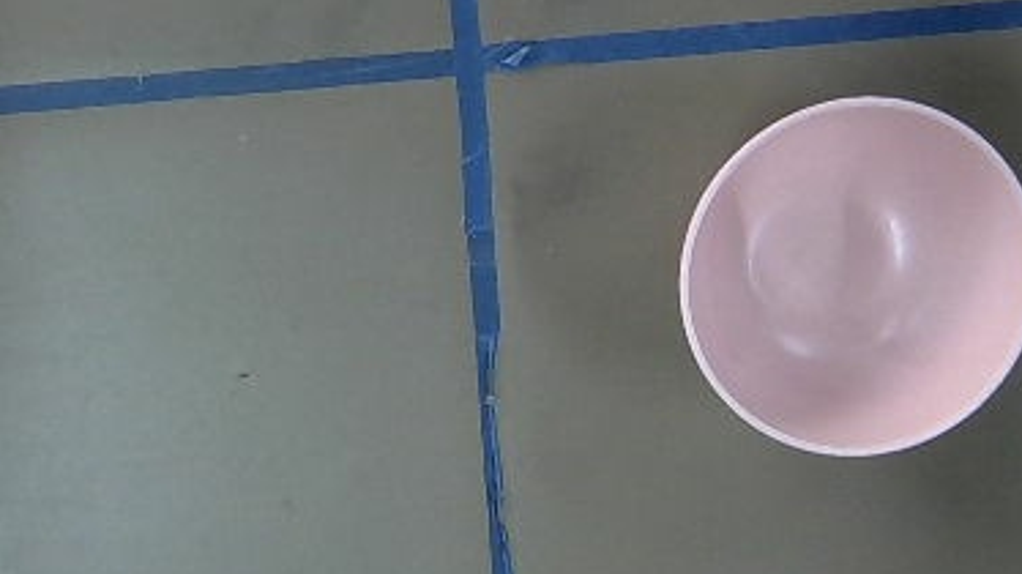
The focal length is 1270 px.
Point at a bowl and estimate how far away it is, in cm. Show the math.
Position in the image: (864, 255)
Edges: (860, 97), (860, 455)
Span in pixels = 455 - 97 = 358 px
Physical span ≈ 12.0 cm
Distance = focal length * physical span / span in pixels = 1270 * 12.0 / 358 = 42.6 cm
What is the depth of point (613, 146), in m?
0.46
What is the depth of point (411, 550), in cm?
48.8
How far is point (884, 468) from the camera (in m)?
0.49
